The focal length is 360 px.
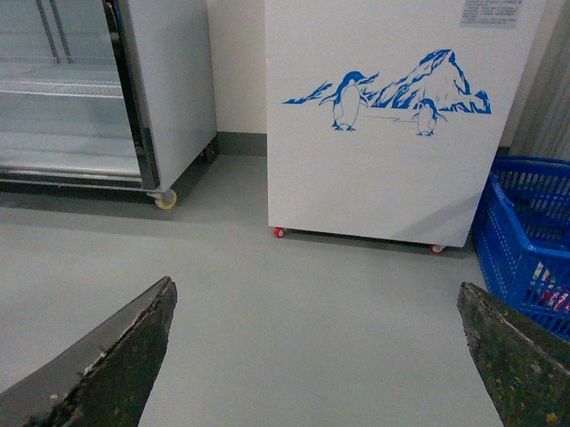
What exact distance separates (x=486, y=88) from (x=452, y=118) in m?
0.078

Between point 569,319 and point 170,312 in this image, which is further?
point 569,319

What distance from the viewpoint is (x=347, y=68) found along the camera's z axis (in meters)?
0.707

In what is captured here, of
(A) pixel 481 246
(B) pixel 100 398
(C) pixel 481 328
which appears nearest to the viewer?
(B) pixel 100 398

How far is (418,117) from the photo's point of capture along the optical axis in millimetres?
730

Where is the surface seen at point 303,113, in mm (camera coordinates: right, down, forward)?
(40, -229, 774)

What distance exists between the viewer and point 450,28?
0.641 m

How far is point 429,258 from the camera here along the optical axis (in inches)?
36.20

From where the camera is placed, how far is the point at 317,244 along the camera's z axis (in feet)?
3.133

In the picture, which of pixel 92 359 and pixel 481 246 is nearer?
pixel 92 359

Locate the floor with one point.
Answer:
(294, 268)

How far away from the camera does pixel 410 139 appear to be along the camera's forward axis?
756mm

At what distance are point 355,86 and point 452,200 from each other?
0.343 meters

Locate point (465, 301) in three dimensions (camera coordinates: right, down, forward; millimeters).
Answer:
(50, 23, 98)

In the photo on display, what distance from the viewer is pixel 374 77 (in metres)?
0.706

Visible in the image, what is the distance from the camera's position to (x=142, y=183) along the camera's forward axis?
0.927 metres

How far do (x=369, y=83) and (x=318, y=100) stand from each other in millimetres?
108

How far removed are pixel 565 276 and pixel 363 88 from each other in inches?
20.32
